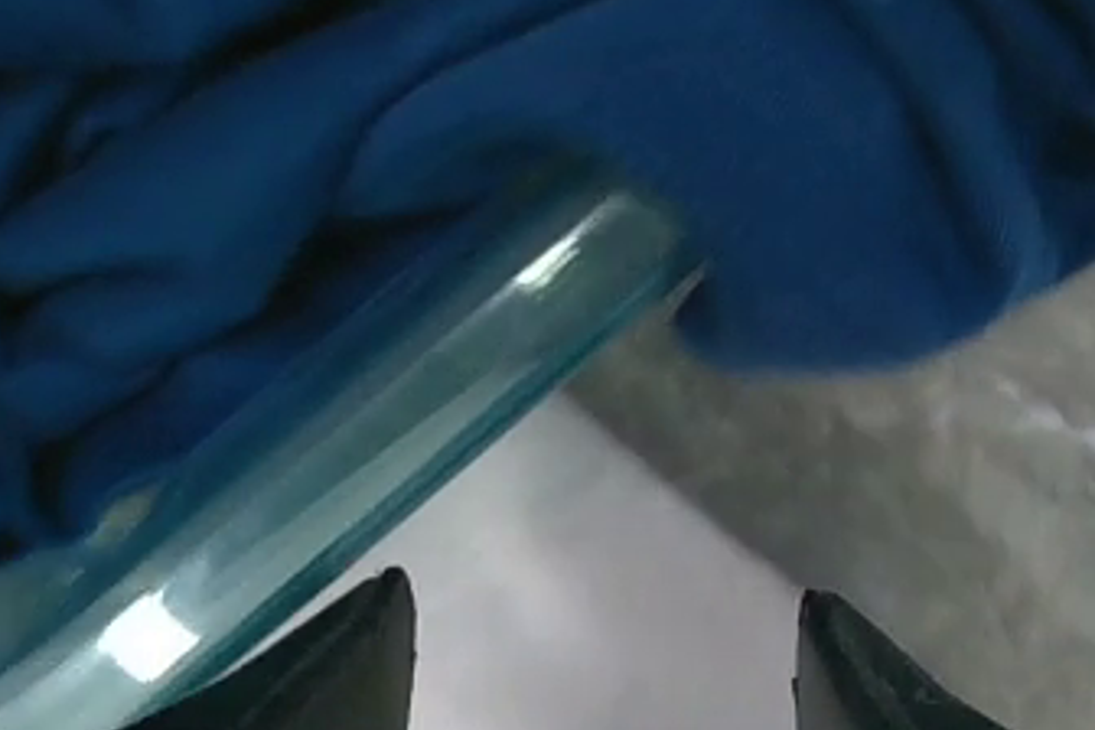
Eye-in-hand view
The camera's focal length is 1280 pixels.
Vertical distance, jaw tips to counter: 6.2 cm
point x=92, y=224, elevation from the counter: 4.4 cm
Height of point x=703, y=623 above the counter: 0.0 cm
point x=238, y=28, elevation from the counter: 5.5 cm
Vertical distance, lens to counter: 20.8 cm
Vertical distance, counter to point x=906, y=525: 0.0 cm
